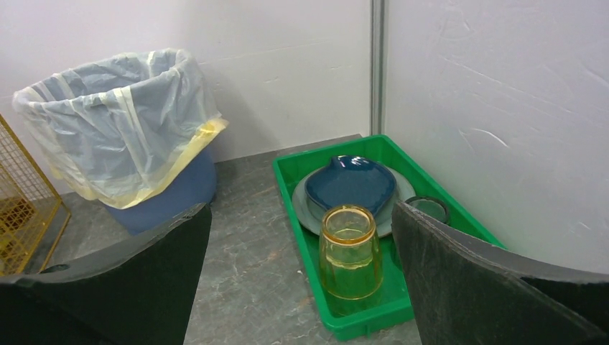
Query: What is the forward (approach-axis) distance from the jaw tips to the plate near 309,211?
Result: ~213mm.
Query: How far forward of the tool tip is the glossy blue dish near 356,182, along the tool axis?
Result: ~268mm.
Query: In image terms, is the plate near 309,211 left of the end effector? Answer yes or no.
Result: No.
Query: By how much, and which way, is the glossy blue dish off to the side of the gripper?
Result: Right by 101mm.
